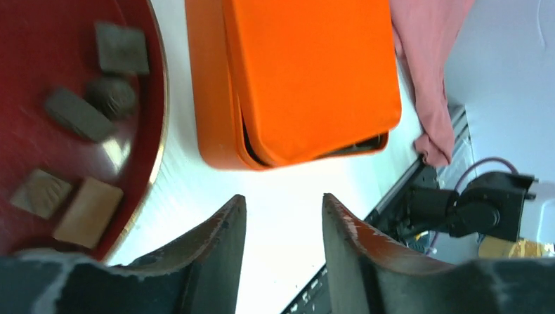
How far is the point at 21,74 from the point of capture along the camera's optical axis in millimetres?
167

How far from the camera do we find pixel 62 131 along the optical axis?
178 millimetres

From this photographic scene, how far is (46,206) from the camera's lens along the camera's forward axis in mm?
162

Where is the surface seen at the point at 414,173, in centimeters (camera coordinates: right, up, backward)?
(21.1, -2.6, -45.9)

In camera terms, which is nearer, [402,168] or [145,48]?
[145,48]

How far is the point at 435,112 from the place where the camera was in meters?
0.462

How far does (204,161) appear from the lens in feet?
0.789

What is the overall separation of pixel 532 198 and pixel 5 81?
1.497 feet

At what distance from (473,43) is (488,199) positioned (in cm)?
36.4

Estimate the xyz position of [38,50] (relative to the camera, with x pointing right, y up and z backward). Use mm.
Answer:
(-132, 59, -172)

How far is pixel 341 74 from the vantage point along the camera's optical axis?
0.253m

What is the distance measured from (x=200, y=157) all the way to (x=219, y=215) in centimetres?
13.3

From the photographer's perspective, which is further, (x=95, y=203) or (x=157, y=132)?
(x=157, y=132)

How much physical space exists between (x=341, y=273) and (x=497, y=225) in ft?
1.155

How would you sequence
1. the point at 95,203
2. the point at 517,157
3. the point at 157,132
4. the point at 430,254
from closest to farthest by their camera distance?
the point at 95,203, the point at 157,132, the point at 430,254, the point at 517,157

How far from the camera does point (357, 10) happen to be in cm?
26.9

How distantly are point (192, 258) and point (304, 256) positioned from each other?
254 millimetres

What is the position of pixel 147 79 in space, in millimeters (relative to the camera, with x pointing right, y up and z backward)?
(-85, 51, -201)

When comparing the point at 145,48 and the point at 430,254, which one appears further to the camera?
the point at 430,254

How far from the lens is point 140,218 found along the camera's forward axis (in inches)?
8.25

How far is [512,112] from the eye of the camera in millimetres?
570

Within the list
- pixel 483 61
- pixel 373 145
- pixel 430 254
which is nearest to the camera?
pixel 373 145

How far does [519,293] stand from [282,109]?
0.186 meters
